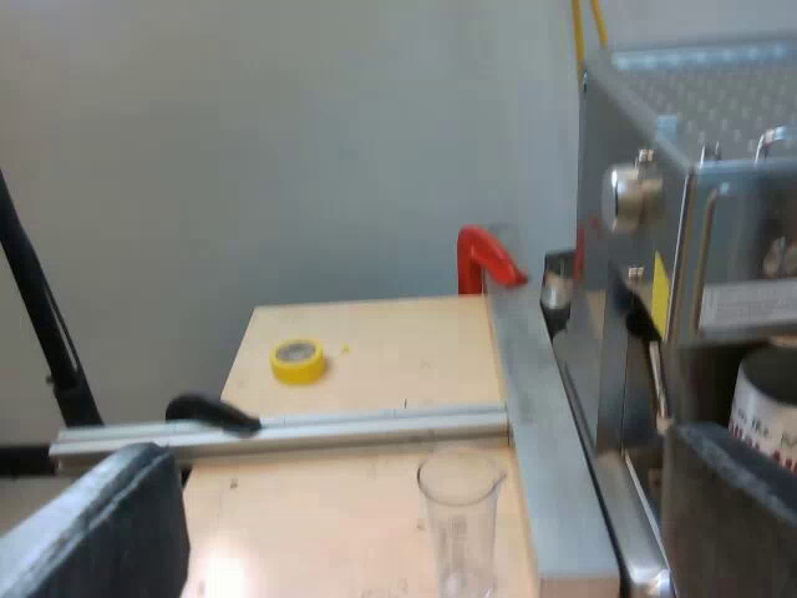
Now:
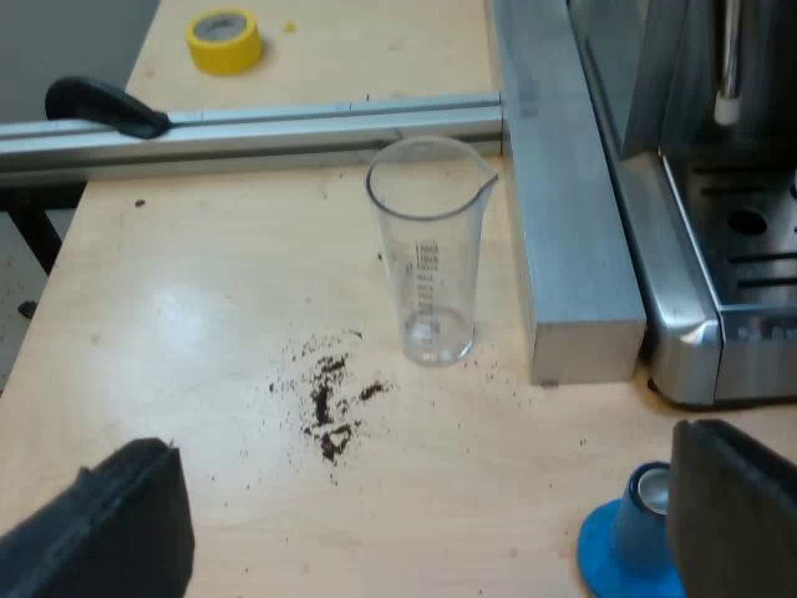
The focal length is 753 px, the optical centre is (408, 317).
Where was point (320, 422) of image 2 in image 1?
out of view
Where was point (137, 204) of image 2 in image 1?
[232, 487]
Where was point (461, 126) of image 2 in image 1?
[478, 426]
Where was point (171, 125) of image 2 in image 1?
[261, 427]
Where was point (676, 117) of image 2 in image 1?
[630, 428]
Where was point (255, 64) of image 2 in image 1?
[320, 376]
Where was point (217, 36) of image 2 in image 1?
[293, 358]
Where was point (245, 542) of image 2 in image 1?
out of view
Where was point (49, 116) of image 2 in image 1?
[167, 418]
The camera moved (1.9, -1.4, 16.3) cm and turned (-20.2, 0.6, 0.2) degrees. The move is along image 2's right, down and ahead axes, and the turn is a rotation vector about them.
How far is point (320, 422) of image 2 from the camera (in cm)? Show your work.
Same point in image 1: out of view, so can't triangulate
Depth ≈ 38.7 cm
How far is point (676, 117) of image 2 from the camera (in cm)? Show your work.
Same point in image 1: (630, 428)
Lens distortion: small
Corrected for the turn = (630, 428) rotated by (20.2, -0.6, -0.2) degrees = (624, 159)
Disparity in x = 624 − 676 = -52 px
Pixels from centre = 624 − 408 = 216 px
Depth = (focal length × move right − pixels from centre × move ahead) / disparity = (753 × 1.9 − 216 × 16.3) / (-52) = (1430.7 − 3520.8) / (-52) = -2090.1 / (-52) = 40.2 cm
